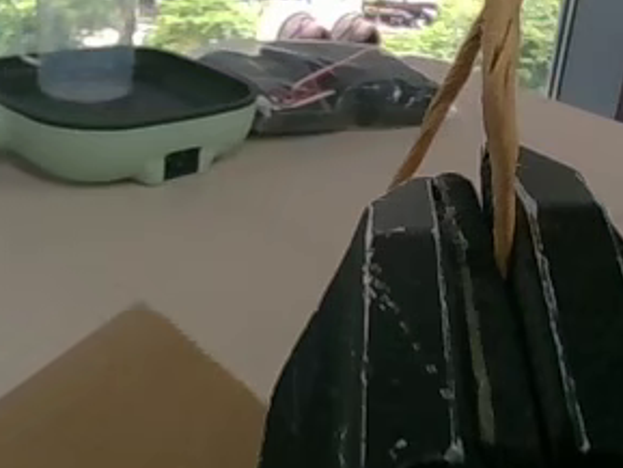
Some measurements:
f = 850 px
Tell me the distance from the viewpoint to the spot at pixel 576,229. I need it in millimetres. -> 70 mm
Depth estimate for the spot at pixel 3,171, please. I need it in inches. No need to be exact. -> 22 in
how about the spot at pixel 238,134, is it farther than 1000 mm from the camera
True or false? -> False
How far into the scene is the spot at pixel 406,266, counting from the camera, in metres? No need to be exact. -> 0.07 m
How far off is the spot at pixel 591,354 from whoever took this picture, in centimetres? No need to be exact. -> 6 cm
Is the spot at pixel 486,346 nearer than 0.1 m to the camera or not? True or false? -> True
